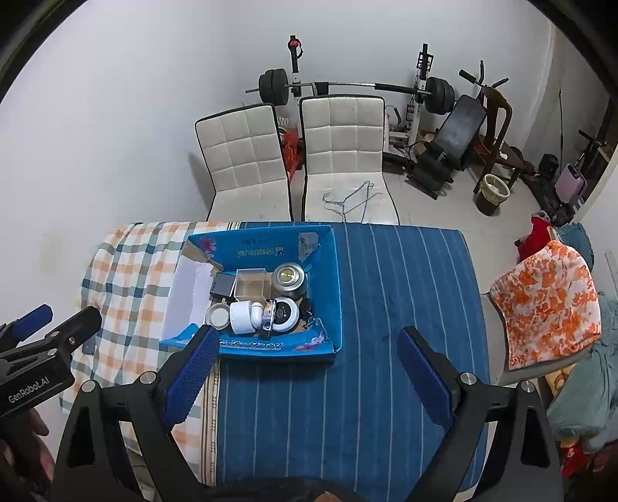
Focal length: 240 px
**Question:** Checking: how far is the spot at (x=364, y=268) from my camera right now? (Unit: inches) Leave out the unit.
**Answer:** 21.6

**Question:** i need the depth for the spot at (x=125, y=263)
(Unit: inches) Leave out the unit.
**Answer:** 23.6

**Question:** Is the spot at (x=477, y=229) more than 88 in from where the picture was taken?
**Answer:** No

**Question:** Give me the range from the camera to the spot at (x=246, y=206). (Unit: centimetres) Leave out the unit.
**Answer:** 113.4

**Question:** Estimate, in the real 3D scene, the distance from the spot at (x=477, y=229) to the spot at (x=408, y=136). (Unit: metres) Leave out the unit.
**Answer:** 1.042

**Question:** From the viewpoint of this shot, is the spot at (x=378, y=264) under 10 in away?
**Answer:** No

